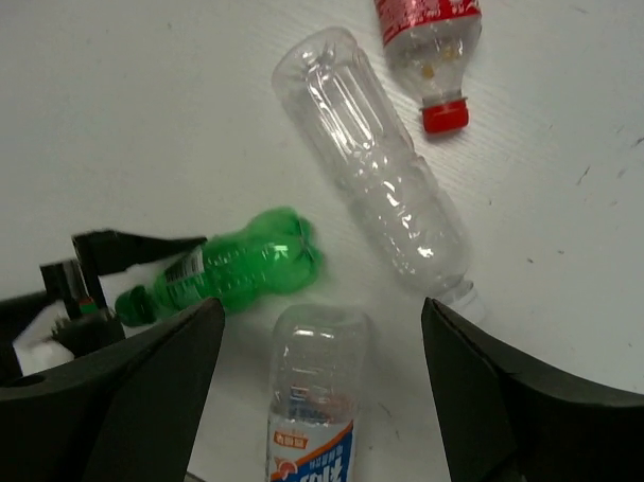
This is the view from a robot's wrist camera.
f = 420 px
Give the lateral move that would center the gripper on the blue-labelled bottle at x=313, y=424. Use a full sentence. The arm's lateral step to align the jaws with the blue-labelled bottle at x=313, y=424 is 1.1 centimeters left.
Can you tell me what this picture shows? Several plastic bottles, including a green one, a clear one and some with labels, lie on a light surface, with dark gripper fingers in the foreground and another dark mechanical part at the left.
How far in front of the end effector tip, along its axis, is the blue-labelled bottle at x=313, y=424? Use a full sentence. Moving straight along its axis, the tool tip reaches the level of the blue-labelled bottle at x=313, y=424 after 0.8 centimeters.
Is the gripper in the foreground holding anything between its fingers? No, the two dark fingers in the foreground are open and don't appear to be gripping anything.
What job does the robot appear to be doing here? It seems to be picking up or sorting plastic bottles from a light surface.
